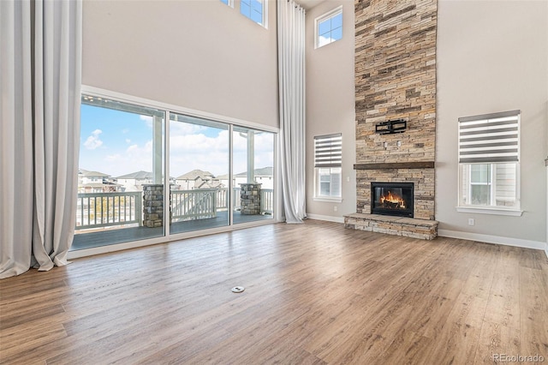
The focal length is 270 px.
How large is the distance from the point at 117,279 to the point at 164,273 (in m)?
0.48

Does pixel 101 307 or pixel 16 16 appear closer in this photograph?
pixel 101 307

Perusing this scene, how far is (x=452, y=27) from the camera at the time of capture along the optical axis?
5.21 meters

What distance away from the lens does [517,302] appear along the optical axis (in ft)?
8.11

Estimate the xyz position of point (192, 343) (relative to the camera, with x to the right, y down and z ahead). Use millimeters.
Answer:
(-553, 1085, 1849)

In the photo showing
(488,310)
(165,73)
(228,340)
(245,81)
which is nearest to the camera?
(228,340)

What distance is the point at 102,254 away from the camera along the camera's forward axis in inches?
156

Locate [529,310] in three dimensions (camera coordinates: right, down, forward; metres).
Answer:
(2.17, 1.09, 2.32)

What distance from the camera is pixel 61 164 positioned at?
3.47 m

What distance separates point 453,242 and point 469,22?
13.2 ft

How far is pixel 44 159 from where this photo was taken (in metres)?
3.36

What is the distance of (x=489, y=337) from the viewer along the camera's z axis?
194 centimetres

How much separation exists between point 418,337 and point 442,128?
4.60m

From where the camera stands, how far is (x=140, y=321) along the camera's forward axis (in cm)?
211

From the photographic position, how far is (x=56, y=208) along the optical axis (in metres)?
3.45

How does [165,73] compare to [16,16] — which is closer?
[16,16]

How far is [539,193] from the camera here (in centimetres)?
434

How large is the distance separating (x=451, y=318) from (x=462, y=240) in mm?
3441

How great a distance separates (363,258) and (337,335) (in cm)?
203

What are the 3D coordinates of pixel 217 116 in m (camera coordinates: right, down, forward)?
(-1.12, -1.31, 5.47)

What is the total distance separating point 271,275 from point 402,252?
2.23 meters

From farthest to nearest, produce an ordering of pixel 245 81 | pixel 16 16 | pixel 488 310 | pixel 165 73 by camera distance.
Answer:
1. pixel 245 81
2. pixel 165 73
3. pixel 16 16
4. pixel 488 310

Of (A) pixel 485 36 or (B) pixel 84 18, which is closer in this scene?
(B) pixel 84 18
